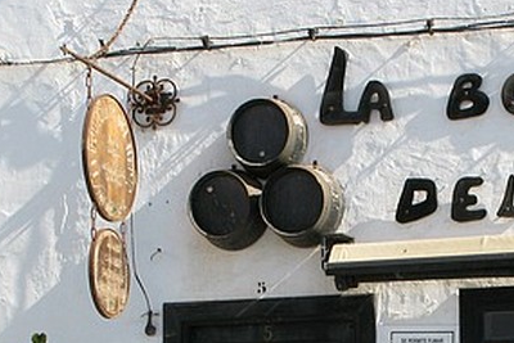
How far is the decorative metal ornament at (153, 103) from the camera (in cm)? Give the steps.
Endpoints: (127, 101), (180, 101)
True size ≈ 26.3 cm
Size in pixels = 180 - 127 = 53 px
Focal length ≈ 1820 px
Distance = focal length * true size / size in pixels = 1820 * 26.3 / 53 = 903.1 cm
